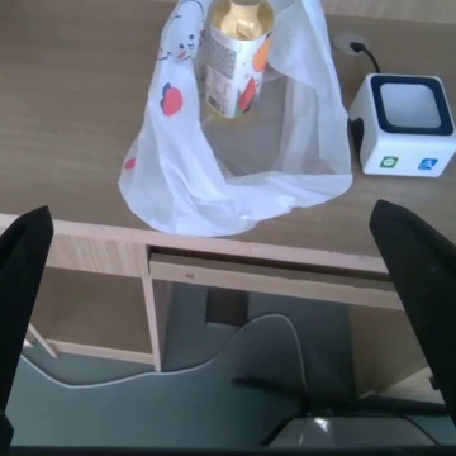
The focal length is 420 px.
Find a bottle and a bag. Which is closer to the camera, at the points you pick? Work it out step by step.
Bottle: at (245, 23), depth ≈ 45.4 cm
Bag: at (217, 176), depth ≈ 36.6 cm
Depths: 36.6 < 45.4
Closer to the camera: bag
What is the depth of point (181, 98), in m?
0.381
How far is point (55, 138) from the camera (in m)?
0.551
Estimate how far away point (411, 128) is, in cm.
48.3
